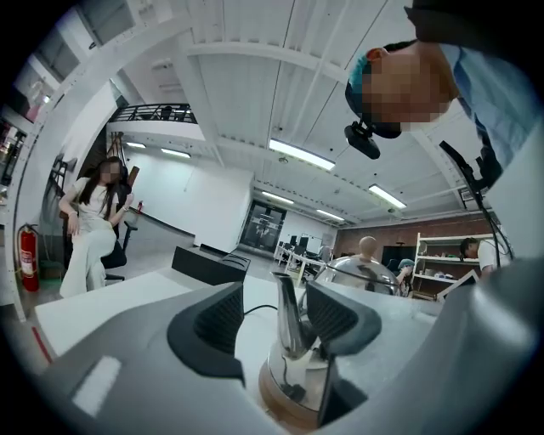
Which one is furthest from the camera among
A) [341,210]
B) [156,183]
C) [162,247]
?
[341,210]

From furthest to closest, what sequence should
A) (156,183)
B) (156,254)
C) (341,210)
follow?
1. (341,210)
2. (156,183)
3. (156,254)

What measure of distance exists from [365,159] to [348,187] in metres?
1.006

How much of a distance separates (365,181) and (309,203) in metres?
2.175

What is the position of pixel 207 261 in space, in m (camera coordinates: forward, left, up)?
(0.374, 0.211, -0.136)

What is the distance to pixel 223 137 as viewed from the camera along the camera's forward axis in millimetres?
2580

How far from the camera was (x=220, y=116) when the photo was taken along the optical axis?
1982mm

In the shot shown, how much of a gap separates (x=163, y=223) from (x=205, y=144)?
2586mm

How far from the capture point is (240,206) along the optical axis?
3639 mm

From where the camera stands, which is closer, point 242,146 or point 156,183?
point 242,146

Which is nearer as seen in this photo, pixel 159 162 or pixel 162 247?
pixel 162 247

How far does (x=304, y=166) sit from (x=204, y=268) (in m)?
2.921

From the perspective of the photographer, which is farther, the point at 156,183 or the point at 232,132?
the point at 156,183

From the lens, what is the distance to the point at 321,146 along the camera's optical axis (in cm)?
212.0

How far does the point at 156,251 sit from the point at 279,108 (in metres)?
3.272

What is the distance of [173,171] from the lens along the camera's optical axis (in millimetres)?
3351

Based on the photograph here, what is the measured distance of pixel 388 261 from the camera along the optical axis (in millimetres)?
2866

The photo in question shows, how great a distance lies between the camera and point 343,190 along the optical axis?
3277 mm

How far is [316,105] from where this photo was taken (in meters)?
1.391

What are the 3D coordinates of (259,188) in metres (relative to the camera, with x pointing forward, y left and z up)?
(4.467, 0.504, 1.088)

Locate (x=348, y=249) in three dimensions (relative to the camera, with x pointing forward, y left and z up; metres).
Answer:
(4.422, -2.813, -1.164)

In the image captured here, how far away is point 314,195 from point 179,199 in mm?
4313

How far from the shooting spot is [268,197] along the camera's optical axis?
180.19 inches
